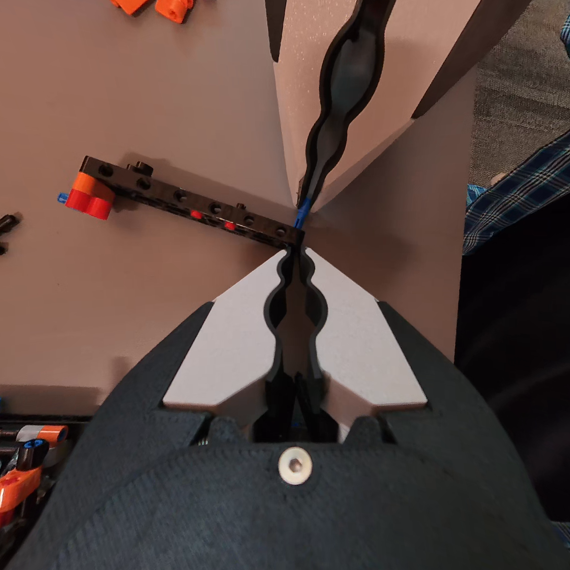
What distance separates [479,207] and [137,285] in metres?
0.25

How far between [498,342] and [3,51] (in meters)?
0.33

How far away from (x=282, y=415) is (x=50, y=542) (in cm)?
11.0

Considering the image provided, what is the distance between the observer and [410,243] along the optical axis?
162mm

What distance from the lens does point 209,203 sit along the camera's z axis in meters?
0.13

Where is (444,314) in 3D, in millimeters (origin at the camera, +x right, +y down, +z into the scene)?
(101, 18, 164)

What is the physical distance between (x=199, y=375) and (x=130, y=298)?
0.10m

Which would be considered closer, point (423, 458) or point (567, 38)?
point (423, 458)

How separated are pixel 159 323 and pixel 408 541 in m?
0.14

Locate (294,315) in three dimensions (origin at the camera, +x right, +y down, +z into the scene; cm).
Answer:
(0.6, 1.7, 15.4)

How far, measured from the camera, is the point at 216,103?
148 mm

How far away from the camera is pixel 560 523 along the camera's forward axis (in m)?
0.14

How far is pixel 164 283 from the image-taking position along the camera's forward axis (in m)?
0.15

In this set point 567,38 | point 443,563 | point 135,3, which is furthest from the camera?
point 567,38

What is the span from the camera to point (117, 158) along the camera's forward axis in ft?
0.47

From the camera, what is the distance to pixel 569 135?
0.515 feet

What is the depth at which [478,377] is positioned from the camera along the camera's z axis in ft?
0.61

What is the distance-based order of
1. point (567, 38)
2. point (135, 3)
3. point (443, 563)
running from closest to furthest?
point (443, 563) < point (135, 3) < point (567, 38)

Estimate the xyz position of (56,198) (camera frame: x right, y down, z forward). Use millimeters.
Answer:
(-114, -44, 140)

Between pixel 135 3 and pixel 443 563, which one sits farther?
pixel 135 3

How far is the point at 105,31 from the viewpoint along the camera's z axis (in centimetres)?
14.2

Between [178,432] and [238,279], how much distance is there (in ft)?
0.32

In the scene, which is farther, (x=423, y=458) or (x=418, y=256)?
(x=418, y=256)
